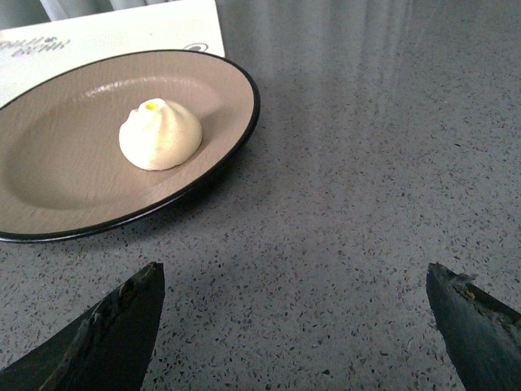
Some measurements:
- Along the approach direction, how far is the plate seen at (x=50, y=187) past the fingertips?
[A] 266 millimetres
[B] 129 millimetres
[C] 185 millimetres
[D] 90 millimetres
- B
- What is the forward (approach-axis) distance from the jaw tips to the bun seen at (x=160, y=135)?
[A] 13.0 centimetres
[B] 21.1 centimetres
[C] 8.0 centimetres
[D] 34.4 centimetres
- A
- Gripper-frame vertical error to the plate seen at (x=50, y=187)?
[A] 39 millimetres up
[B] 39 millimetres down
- B
